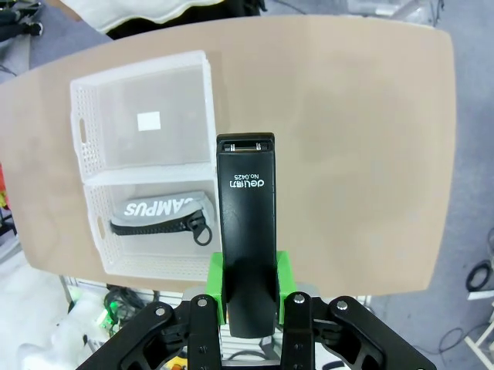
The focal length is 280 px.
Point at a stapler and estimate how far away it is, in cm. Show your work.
Position in the image: (247, 230)
Edges: (221, 236), (275, 234)
Size in pixels = √((275 - 221)² + (236 - 234)²) = 54 px
Real size ≈ 2.4 cm
Depth = focal length · real size / size in pixels = 280 · 2.4 / 54 = 12.4 cm
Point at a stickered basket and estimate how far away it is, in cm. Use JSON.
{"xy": [181, 107], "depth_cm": 51.6}
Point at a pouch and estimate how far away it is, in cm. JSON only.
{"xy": [157, 212], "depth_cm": 53.6}
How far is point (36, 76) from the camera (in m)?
0.53
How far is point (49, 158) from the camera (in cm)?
58.5
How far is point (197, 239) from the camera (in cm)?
49.7
